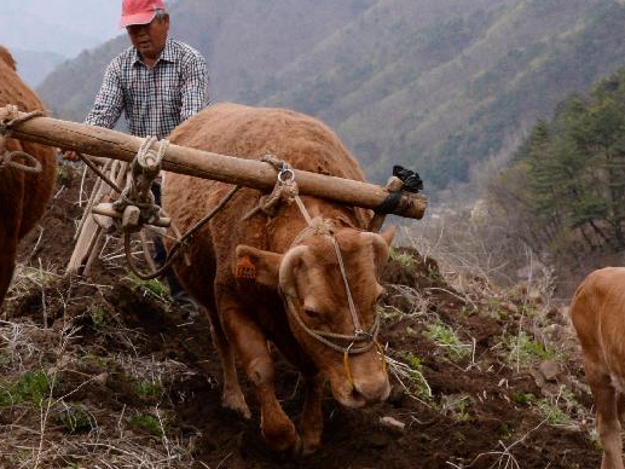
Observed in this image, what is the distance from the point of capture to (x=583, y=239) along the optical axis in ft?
192

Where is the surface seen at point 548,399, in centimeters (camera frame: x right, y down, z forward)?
(190, 133, 887)

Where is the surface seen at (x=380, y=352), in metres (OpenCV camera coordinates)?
(0.36, 0.62, 5.78)

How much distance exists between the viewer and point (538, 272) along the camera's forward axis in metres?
37.2

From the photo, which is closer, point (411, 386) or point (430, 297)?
point (411, 386)

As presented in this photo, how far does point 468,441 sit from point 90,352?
2.84 m

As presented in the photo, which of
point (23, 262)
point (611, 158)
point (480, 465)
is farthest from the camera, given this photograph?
point (611, 158)

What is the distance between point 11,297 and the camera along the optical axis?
8787 millimetres

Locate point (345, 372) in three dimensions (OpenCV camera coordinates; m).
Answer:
(0.17, 0.71, 5.67)

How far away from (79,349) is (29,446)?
1.84m

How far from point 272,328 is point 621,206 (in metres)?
51.2

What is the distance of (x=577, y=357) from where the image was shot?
1073cm

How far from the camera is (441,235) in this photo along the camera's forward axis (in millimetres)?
13195

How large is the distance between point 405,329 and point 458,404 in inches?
65.2

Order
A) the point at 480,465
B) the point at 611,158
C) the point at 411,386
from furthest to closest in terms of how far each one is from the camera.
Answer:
the point at 611,158 > the point at 411,386 > the point at 480,465

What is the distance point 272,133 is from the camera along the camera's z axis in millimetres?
6814

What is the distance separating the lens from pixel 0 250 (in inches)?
254

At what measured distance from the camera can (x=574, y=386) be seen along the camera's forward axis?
948 centimetres

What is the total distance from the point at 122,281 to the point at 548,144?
52212 mm

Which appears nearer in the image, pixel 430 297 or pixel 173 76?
pixel 173 76

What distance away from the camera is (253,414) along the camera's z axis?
747cm

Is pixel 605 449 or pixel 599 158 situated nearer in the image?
pixel 605 449

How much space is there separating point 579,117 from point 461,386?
164ft
